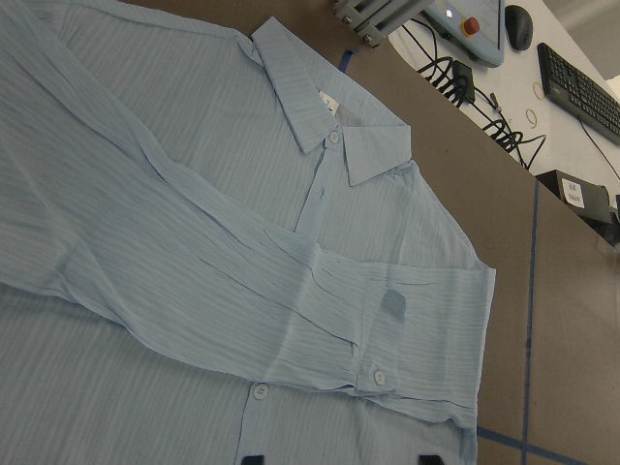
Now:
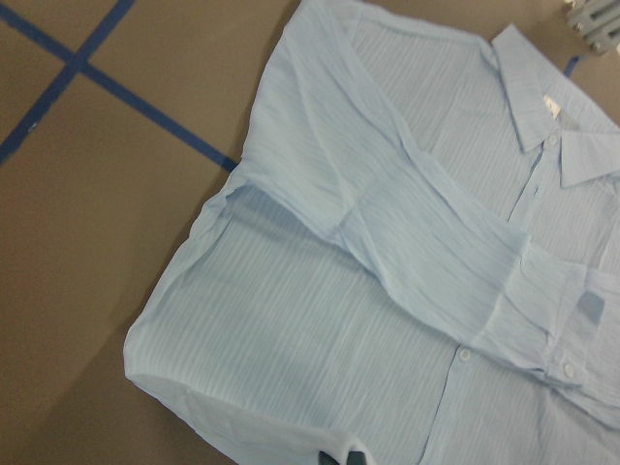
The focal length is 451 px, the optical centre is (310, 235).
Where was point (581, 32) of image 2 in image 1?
[351, 24]
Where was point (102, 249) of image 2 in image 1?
out of view
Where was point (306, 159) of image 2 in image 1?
out of view
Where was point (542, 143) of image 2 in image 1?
[323, 142]
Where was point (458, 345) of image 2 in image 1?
[251, 382]
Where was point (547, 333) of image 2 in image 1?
[352, 344]
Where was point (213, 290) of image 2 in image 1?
out of view
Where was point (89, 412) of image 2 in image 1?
out of view
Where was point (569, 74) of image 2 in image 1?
[344, 67]
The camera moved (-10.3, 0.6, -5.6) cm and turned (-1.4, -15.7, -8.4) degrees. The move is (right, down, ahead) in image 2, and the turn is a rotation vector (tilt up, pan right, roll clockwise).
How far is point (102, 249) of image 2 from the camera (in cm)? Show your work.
In image 1: out of view, so can't triangulate
Depth by eye: about 32.1 cm
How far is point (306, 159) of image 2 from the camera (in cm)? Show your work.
In image 1: out of view, so can't triangulate
Depth by eye: about 38.7 cm
